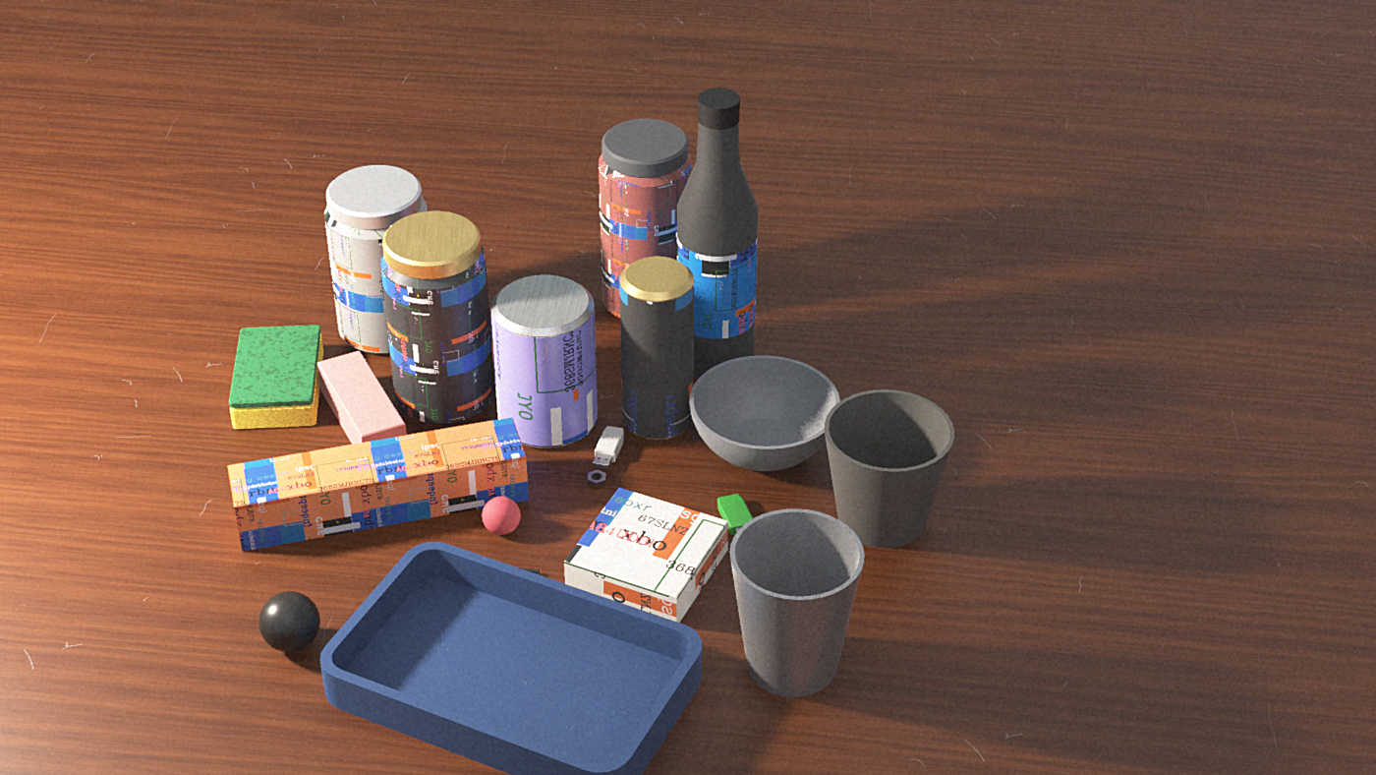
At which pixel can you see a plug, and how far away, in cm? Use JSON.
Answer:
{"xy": [733, 511], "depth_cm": 148.3}

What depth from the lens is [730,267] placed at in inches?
61.07

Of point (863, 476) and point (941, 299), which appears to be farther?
point (941, 299)

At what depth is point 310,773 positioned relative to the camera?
130.0cm

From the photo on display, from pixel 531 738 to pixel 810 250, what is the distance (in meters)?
0.584

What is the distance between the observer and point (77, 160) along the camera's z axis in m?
1.862

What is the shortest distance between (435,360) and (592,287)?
22.2cm

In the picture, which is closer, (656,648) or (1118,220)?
(656,648)

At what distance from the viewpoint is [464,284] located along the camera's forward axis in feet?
4.909

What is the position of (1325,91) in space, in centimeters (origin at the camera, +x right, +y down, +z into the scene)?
(59.6, -27.6, 196.4)

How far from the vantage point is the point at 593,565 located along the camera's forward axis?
4.623 feet

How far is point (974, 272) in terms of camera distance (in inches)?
68.09

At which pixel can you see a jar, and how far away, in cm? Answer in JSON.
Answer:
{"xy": [437, 317], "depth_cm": 150.3}

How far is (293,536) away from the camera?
4.801 ft

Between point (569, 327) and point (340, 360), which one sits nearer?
point (569, 327)

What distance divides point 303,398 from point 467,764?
1.197 feet

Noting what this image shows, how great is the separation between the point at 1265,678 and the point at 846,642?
0.894ft

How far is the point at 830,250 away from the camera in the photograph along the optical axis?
69.09 inches

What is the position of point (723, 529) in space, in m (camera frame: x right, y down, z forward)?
(0.025, 0.097, 1.441)
